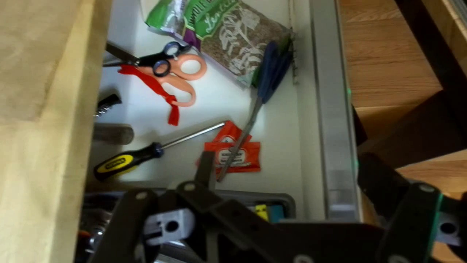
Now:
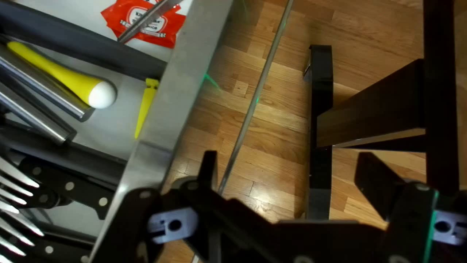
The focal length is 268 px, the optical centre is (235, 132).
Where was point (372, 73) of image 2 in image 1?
[386, 87]
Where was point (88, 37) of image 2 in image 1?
hidden
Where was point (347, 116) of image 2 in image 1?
[391, 145]
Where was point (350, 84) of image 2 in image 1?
[370, 103]
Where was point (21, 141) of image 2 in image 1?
out of view
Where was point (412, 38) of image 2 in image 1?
[406, 43]
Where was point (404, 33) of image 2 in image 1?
[397, 41]
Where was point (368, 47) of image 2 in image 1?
[371, 66]
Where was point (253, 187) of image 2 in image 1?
hidden
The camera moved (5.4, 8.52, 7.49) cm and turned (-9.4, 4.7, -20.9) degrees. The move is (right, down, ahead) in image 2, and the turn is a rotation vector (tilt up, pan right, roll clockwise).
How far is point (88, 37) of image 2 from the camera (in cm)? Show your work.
Same point in image 1: hidden, so can't triangulate
Depth by eye ≈ 25.5 cm
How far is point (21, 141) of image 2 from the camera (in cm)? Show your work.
Same point in image 1: out of view, so can't triangulate
Depth by eye ≈ 26.0 cm
